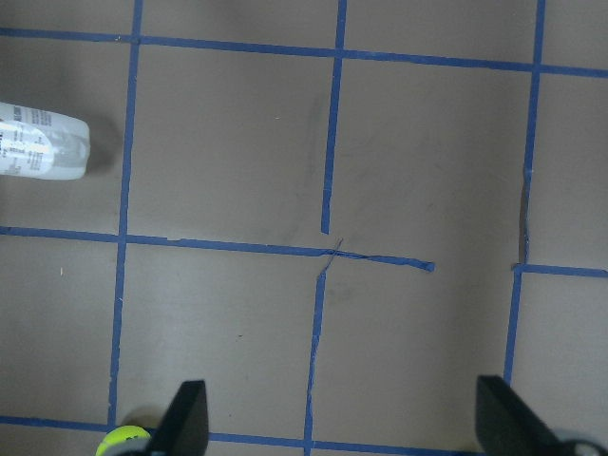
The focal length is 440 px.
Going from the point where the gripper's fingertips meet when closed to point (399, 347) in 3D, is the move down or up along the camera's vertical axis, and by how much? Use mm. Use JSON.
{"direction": "down", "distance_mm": 86}

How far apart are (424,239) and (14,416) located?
21.62 inches

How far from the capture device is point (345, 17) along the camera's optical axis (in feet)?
1.71

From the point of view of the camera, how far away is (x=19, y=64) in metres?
0.53

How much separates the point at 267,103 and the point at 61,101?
0.25 m

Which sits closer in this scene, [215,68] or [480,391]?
[480,391]

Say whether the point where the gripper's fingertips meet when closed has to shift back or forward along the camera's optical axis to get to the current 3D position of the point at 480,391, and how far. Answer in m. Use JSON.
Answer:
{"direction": "back", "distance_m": 0.019}

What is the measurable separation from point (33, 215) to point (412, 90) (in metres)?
0.48

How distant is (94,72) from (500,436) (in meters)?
0.56

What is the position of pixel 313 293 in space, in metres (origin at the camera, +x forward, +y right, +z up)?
(0.535, 0.011, -0.077)

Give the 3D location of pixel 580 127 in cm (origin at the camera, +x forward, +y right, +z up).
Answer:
(52.6, 33.0, 12.2)

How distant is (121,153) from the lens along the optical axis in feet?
1.74

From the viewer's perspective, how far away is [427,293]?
53.5cm

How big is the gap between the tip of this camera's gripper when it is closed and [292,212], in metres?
0.38

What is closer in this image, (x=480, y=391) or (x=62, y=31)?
(x=480, y=391)

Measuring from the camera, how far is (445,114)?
526mm

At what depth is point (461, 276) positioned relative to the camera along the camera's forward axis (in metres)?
0.53

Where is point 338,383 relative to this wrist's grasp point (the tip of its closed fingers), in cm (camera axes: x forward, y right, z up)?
(37.9, 2.9, -13.0)

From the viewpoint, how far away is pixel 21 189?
0.53m

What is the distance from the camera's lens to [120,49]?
1.720 feet

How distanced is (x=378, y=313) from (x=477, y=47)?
13.34 inches

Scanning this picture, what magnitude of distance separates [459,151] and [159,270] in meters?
0.39

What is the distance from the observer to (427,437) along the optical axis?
0.54 m

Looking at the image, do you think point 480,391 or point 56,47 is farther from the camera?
point 56,47

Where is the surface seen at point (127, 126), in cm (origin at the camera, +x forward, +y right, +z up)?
(52.8, -21.2, 12.3)
